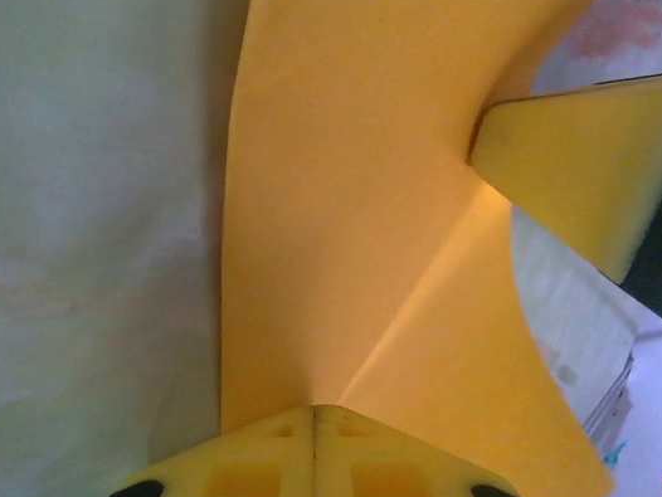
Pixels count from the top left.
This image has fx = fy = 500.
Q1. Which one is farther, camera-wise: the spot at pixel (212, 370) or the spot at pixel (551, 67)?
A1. The spot at pixel (551, 67).

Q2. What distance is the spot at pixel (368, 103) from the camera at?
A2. 3.1 in.

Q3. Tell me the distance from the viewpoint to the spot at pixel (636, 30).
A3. 7.3 in.

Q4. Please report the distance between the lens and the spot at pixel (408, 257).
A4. 4.0 in.

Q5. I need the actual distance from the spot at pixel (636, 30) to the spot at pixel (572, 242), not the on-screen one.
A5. 5.4 in.

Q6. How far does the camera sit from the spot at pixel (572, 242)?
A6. 3.8 in.

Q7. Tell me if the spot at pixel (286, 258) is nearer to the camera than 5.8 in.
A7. Yes.

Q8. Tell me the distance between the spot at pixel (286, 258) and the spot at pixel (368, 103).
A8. 1.1 in.

